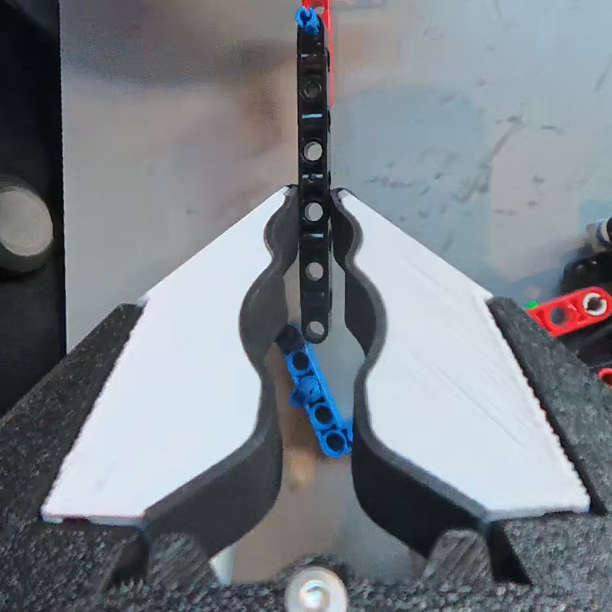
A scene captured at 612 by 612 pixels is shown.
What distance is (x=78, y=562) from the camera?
62mm

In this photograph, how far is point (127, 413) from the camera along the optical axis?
7.7 cm

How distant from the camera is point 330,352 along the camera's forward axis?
0.163 metres

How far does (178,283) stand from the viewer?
3.95 inches

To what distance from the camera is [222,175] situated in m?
0.170

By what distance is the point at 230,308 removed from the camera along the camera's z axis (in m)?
0.094

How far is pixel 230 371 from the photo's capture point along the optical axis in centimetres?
8.3

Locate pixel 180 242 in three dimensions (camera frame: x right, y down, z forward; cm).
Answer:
(-4.0, -2.2, 17.3)

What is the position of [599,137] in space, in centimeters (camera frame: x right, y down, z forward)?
(8.3, -4.9, 14.7)

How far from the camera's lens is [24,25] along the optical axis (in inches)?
7.56

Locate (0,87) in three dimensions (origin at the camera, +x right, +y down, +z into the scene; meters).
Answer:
(-0.102, -0.075, 0.177)

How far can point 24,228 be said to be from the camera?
17.1 cm
